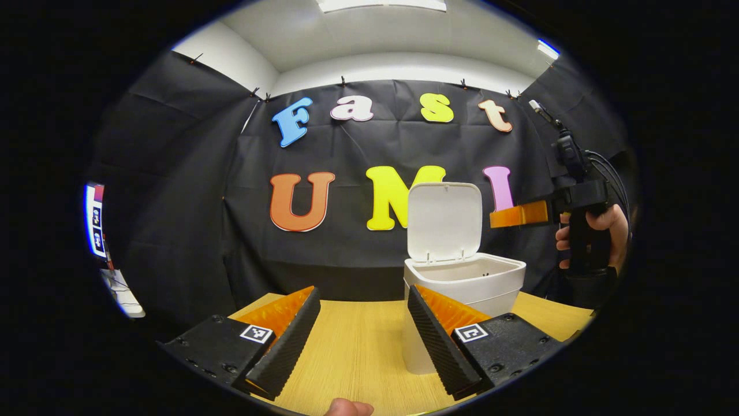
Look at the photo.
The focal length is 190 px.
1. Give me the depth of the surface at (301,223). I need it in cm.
That's 73.0cm.
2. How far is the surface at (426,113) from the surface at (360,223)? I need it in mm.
The distance is about 711mm.
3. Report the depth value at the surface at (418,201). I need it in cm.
It's roughly 39.9cm from the lens.
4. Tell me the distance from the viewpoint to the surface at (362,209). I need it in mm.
It's about 748mm away.
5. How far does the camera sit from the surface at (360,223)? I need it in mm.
738mm.
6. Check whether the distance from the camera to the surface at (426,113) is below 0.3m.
No
